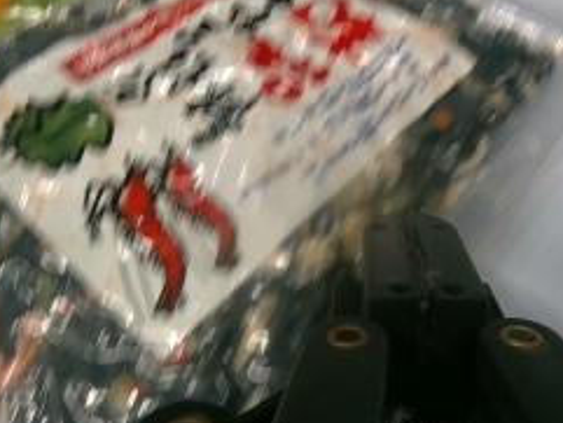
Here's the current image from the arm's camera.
<question>Check the photo: how much farther is the point at (330, 272) than the point at (529, 407)? Roughly is fine.</question>
<answer>82 millimetres</answer>
<question>Camera-to-point at (442, 188) range? Roughly is fine.</question>
<answer>145 millimetres</answer>
<question>Figure out whether the point at (468, 323) or the point at (267, 260) is nearer the camera.</question>
<answer>the point at (468, 323)</answer>
<question>Let me know the depth of the point at (508, 337). Roughly is fine.</question>
<answer>68 millimetres</answer>
<question>Tell me the distance from the viewpoint to the point at (262, 216). Roughly is fine.</question>
<answer>142 millimetres</answer>
<question>How far apart, point to point, are the point at (330, 272) and the point at (508, 337)? Roughly is fine.</question>
<answer>70 millimetres</answer>
<question>Please give distance of the point at (468, 323) from the point at (267, 260). Roughly is fine.</question>
<answer>72 millimetres</answer>
